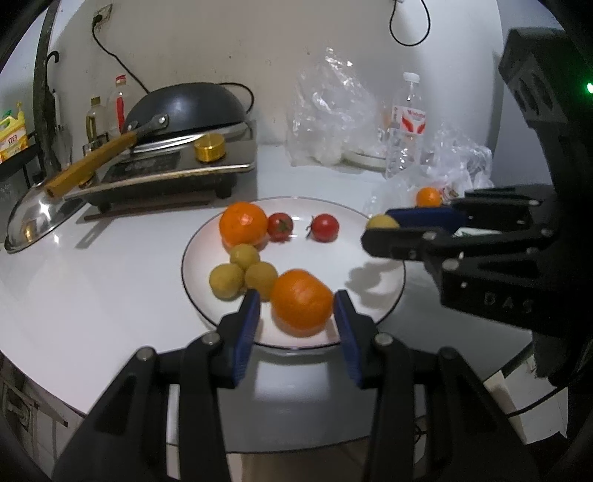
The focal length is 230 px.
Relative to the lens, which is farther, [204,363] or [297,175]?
[297,175]

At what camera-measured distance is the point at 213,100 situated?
1.198 feet

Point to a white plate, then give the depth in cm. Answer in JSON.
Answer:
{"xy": [314, 263], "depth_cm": 20.0}

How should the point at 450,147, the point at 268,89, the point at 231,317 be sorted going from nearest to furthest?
1. the point at 231,317
2. the point at 450,147
3. the point at 268,89

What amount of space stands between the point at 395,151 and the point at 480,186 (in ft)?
0.586

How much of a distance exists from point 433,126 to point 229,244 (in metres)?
0.839

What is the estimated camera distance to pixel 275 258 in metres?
0.203

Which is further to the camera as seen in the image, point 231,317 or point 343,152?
point 343,152

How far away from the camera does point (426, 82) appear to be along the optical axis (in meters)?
0.549

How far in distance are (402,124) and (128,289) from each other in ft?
1.508

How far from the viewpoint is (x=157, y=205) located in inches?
11.54

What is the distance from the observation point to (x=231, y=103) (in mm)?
405

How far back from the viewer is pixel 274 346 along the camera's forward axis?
0.350ft

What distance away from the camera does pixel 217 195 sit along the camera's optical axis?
31.7cm

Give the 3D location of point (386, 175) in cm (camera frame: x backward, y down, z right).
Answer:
(-41.8, -12.8, 18.4)

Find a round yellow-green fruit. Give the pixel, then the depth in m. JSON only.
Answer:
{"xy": [382, 221], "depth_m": 0.139}

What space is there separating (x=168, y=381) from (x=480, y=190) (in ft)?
0.669

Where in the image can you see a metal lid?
(33, 219)

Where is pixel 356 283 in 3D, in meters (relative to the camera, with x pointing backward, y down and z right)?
(-0.179, 0.036, 0.050)

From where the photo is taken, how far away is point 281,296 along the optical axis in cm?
11.1
